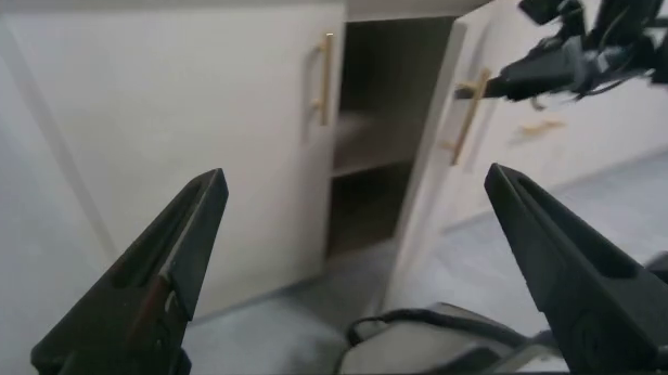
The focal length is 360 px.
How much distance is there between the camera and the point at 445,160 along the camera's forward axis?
569mm

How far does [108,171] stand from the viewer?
0.482 m

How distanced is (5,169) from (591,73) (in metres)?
0.693

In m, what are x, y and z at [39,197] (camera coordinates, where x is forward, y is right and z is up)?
(0.453, -0.386, -0.014)

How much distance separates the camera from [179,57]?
43.3cm

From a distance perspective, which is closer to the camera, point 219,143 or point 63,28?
point 63,28

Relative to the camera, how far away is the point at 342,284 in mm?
1000

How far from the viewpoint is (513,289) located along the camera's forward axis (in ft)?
3.384

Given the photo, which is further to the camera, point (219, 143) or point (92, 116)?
point (219, 143)

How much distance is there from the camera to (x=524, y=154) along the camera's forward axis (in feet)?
3.283

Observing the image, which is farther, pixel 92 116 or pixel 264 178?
pixel 264 178

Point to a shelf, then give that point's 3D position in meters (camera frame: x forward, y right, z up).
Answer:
[363, 150], at (0.783, 0.065, 0.083)

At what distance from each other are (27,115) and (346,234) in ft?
2.273

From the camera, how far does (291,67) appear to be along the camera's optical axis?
0.513 meters

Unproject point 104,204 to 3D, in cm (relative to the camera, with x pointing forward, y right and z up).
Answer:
(50.6, -33.5, -2.4)

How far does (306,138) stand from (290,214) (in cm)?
17.5

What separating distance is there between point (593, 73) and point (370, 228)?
647 millimetres

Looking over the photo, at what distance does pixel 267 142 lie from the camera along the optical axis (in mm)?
575
